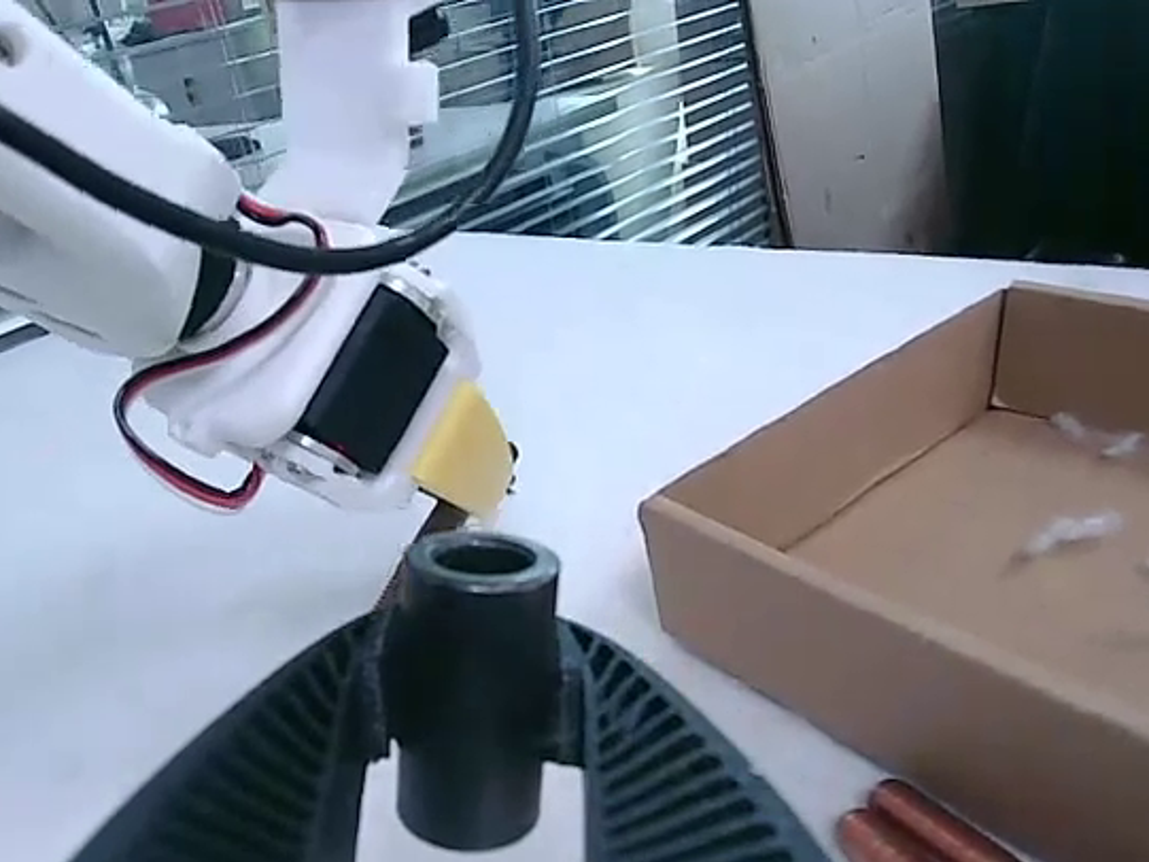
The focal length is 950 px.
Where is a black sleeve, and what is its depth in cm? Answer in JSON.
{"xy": [472, 710], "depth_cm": 11.5}
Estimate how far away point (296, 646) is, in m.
0.29
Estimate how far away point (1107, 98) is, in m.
0.50
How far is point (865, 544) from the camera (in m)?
0.26
